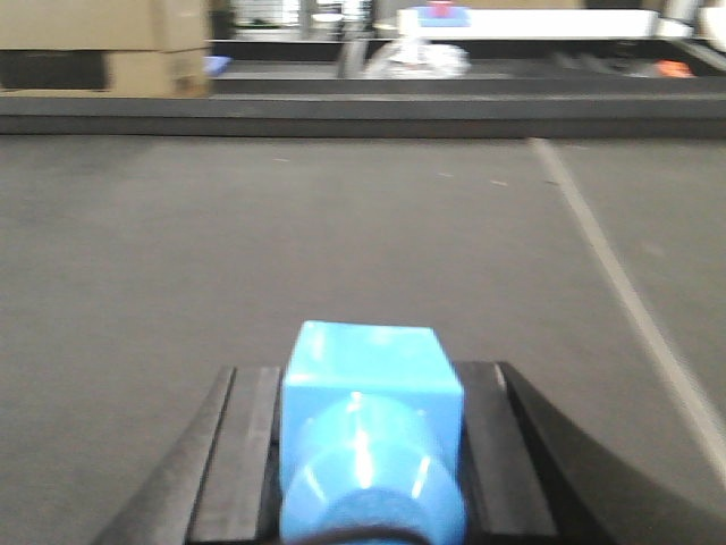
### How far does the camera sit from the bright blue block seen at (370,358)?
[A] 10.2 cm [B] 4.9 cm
[A]

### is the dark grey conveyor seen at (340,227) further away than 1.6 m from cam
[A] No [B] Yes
[A]

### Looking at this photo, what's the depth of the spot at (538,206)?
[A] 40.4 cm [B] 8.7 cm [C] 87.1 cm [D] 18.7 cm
[C]

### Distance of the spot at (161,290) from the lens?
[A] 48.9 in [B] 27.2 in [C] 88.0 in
[B]

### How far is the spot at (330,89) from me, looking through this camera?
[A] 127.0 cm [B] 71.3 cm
[A]

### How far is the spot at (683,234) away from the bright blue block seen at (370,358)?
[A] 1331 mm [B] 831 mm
[B]

